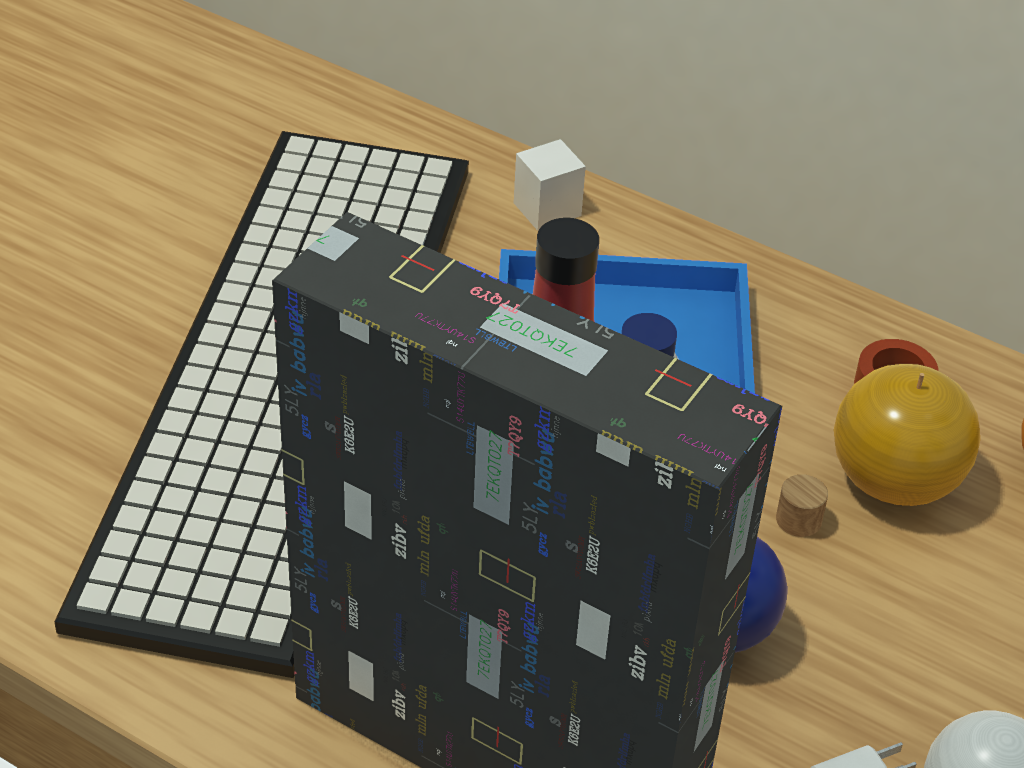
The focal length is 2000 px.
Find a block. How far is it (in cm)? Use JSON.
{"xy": [549, 183], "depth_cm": 129.3}
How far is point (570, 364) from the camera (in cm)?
80.8
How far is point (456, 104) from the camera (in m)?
1.749
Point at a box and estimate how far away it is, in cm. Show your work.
Pixel: (506, 516)
Edges: (283, 470), (751, 561)
Span in pixels = sqrt((751 - 283)^2 + (561 - 470)^2) = 477 px
Physical span: about 22.0 cm
Depth = focal length * physical span / span in pixels = 2000 * 22.0 / 477 = 92.2 cm
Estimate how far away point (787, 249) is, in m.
1.639
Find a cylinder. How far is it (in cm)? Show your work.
Pixel: (801, 505)
Edges: (795, 535), (808, 475)
Span in pixels = sqrt((808 - 795)^2 + (535 - 475)^2) = 61 px
Physical span: about 3.5 cm
Depth = focal length * physical span / span in pixels = 2000 * 3.5 / 61 = 114.8 cm
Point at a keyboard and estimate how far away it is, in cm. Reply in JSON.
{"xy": [219, 430], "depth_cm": 115.4}
